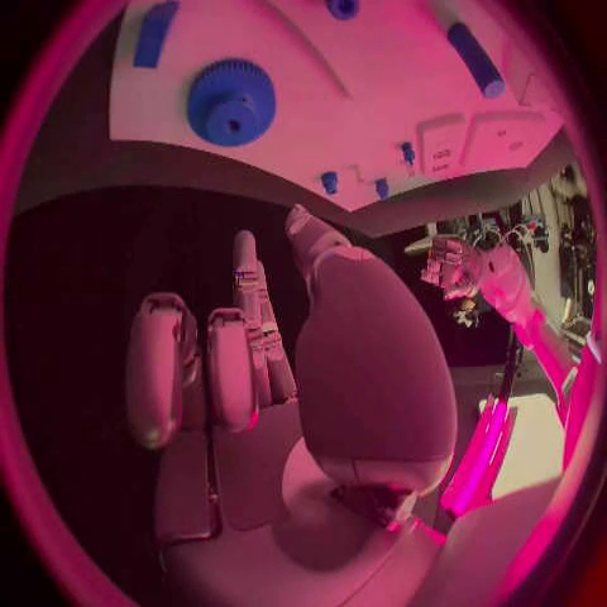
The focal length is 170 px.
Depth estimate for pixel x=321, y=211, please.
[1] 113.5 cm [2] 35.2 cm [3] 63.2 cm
2
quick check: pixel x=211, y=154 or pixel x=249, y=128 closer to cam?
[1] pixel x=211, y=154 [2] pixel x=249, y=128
2
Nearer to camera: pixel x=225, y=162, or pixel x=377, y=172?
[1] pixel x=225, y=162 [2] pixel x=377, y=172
1
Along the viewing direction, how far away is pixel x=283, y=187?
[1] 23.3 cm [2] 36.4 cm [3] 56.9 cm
1
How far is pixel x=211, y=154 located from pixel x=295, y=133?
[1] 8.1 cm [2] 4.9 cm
1
